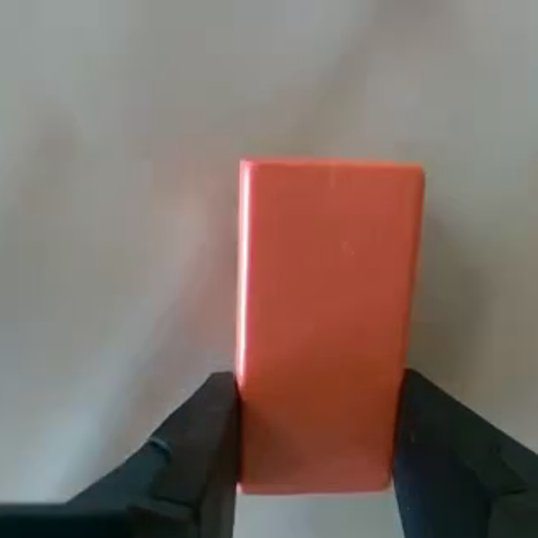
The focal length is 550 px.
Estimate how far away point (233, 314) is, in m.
0.112
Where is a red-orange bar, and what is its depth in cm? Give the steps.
Pixel: (329, 240)
Endpoints: (325, 491), (332, 161)
Span in pixels = √((332 − 325)² + (491 − 161)²) = 330 px
Physical span ≈ 5.7 cm
Depth = focal length × physical span ÷ span in pixels = 550 × 5.7 ÷ 330 = 9.5 cm
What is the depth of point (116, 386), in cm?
11.4
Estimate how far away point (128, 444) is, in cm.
11.7
